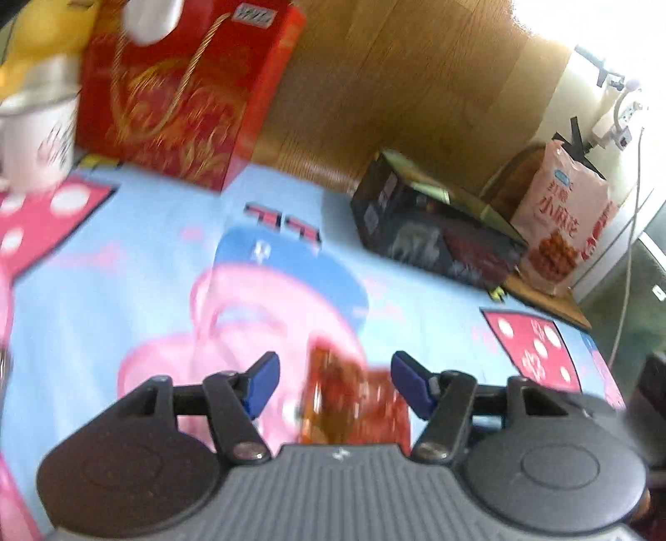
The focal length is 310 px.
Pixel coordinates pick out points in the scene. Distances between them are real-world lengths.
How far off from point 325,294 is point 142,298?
0.134 metres

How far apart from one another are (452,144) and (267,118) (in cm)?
25.8

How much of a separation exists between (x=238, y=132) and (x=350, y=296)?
0.575 ft

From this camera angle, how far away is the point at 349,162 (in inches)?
15.90

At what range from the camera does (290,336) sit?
0.645 feet

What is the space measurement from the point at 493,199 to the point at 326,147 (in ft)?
0.946

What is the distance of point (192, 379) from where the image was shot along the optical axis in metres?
0.146

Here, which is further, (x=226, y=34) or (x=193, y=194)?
(x=193, y=194)

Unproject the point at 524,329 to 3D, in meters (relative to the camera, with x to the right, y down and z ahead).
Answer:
(0.239, 0.057, 0.351)

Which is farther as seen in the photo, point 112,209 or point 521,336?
point 521,336

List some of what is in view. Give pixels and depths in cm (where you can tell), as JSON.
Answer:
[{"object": "dark open-topped box", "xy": [433, 229], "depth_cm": 30.1}, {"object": "orange-red snack packet", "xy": [354, 403], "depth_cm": 18.0}, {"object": "white enamel mug", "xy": [37, 137]}, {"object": "pink snack bag", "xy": [561, 224], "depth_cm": 40.1}, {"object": "tall red gift box", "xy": [182, 96], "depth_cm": 21.0}]

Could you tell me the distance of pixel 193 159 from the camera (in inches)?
9.95

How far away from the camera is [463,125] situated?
0.363 m

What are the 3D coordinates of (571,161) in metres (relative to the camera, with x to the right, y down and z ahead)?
(0.381, -0.206, 0.375)

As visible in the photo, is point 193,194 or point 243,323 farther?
point 193,194

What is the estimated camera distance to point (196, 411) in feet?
0.286

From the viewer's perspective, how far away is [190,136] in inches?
9.34

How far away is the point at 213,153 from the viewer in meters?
0.251
